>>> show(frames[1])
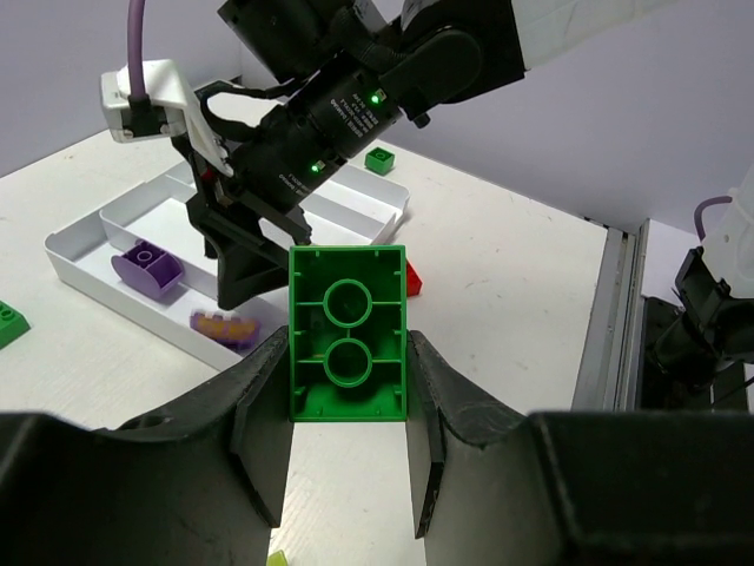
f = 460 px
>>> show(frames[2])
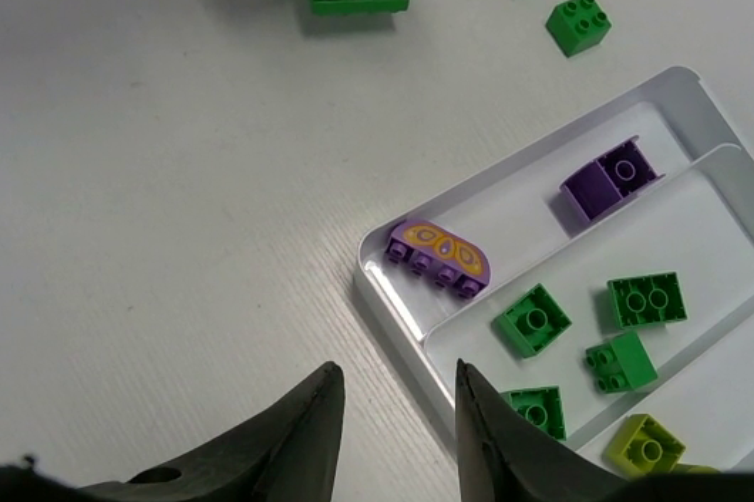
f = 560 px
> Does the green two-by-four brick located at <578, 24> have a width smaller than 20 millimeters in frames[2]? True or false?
False.
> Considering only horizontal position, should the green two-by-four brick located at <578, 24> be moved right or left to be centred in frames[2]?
Left.
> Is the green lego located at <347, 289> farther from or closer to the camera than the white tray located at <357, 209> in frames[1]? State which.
Closer.
